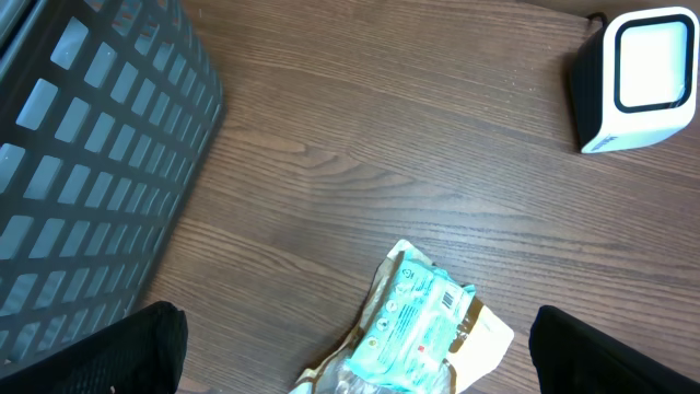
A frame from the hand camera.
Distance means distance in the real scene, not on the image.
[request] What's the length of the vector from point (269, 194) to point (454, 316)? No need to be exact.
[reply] 239 mm
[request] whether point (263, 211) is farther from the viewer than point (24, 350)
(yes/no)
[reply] yes
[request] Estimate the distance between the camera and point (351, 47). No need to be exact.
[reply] 436 mm
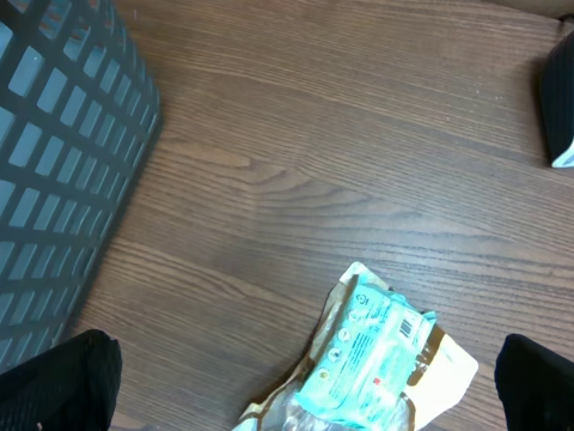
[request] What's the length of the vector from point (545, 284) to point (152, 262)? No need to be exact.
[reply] 399 mm
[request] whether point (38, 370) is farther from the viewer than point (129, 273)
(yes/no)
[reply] no
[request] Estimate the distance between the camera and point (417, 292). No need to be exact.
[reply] 383 mm
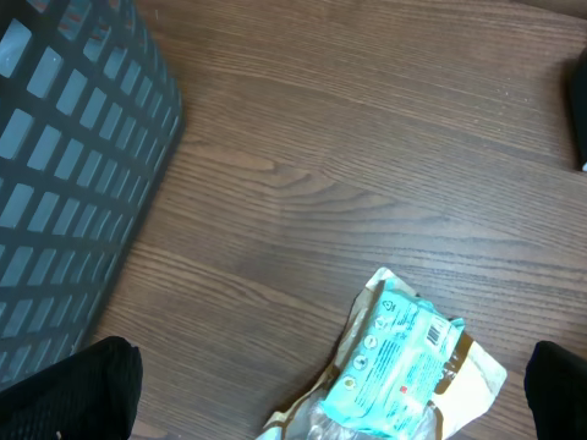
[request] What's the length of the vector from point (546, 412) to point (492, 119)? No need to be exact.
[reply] 380 mm
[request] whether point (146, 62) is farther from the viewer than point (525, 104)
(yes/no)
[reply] no
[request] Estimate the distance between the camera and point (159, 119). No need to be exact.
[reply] 351 mm
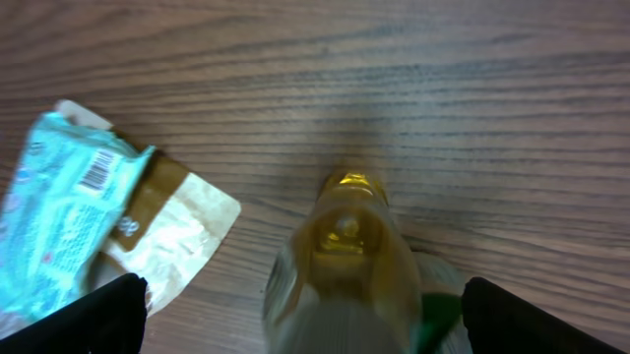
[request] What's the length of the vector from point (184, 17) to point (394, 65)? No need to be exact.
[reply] 143 mm
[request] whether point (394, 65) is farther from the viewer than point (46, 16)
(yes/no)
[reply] no
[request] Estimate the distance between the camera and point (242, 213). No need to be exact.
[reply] 221 mm
